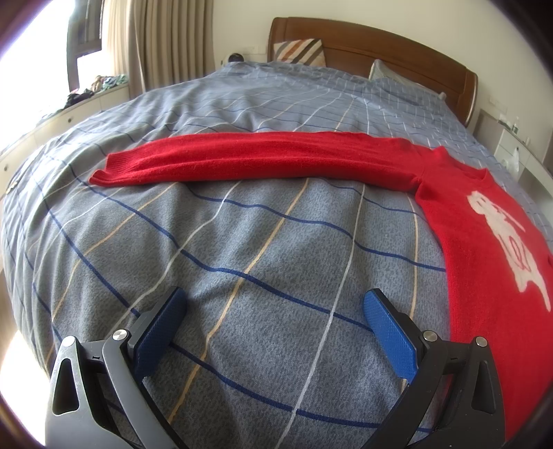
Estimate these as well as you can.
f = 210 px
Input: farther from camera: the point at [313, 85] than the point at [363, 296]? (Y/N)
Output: Y
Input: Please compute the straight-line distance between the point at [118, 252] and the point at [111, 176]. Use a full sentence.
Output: The segment joining the point at [118, 252] and the point at [111, 176] has a length of 112 mm.
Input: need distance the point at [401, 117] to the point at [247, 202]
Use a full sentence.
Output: The point at [247, 202] lies at a distance from the point at [401, 117] of about 569 mm.
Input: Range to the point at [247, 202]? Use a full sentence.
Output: In this image, the depth of the point at [247, 202] is roughly 143 mm.
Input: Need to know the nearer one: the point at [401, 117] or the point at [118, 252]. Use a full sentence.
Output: From the camera's viewpoint, the closer of the point at [401, 117] and the point at [118, 252] is the point at [118, 252].
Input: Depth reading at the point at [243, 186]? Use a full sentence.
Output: From the lens, the point at [243, 186] is about 156 mm away.
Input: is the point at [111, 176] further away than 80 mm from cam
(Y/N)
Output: Y
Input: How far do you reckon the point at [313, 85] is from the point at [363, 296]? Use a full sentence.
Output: As the crow flies, the point at [313, 85] to the point at [363, 296] is 830 mm.
